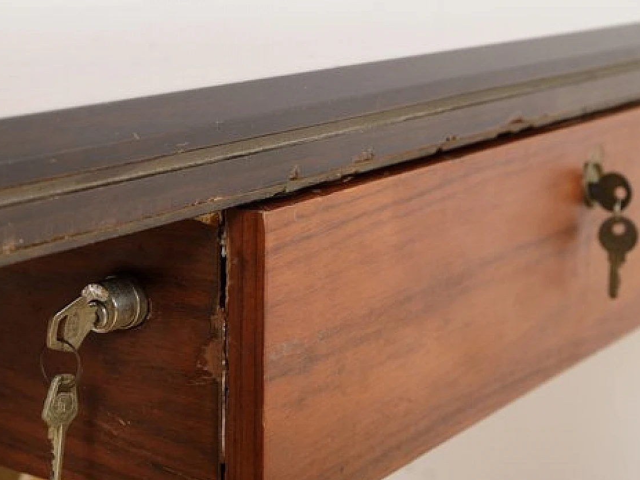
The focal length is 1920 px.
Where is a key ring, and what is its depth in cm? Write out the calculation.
Pixel: (72, 351)
Endpoints: (40, 360), (80, 364)
Size in the image = √((80 - 40)² + (364 - 360)²) = 40 px
Actual size ≈ 1.6 cm
Distance from the camera = focal length · actual size / size in the image = 1920 · 1.6 / 40 = 76.8 cm
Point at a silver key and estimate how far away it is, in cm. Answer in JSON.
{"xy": [60, 418], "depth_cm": 74.9}
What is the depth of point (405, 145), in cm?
82.7
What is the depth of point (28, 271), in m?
0.787
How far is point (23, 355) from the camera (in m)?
0.799
